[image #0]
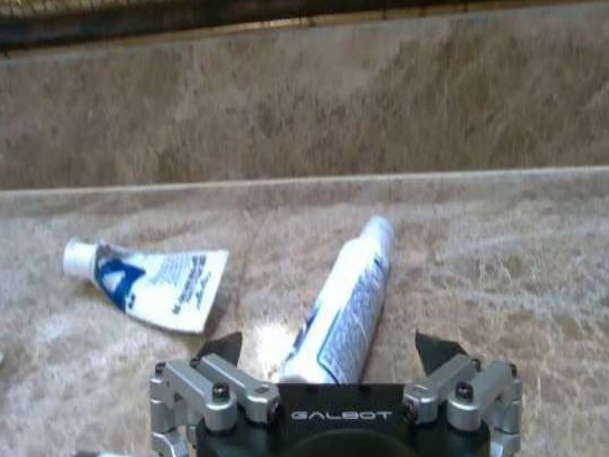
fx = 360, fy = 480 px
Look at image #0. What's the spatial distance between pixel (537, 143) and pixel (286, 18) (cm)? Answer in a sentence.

Pixel (286, 18) lies at a distance from pixel (537, 143) of about 27.8cm.

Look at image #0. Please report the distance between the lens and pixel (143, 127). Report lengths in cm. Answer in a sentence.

From where the picture was taken, pixel (143, 127) is about 42.5cm away.

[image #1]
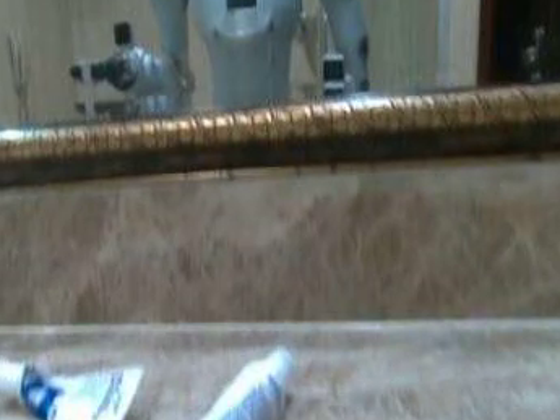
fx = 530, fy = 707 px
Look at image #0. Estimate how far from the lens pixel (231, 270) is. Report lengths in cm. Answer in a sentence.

Pixel (231, 270) is at a depth of 31.9cm.

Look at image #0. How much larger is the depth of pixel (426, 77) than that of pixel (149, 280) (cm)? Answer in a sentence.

Taking pixel (149, 280) as the reference, pixel (426, 77) is farther away by 6.9cm.

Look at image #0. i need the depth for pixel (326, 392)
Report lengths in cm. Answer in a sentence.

Measured from the camera, pixel (326, 392) is 13.5cm away.

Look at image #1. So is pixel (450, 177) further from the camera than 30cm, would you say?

Yes

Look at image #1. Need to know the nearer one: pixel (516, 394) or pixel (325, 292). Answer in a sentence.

From the camera's viewpoint, the closer of pixel (516, 394) and pixel (325, 292) is pixel (516, 394).

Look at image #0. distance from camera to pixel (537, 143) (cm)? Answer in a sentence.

The camera is separated from pixel (537, 143) by 37.3cm.

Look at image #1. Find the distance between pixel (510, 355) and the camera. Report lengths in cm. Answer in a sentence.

The z-distance from the camera to pixel (510, 355) is 50.4cm.

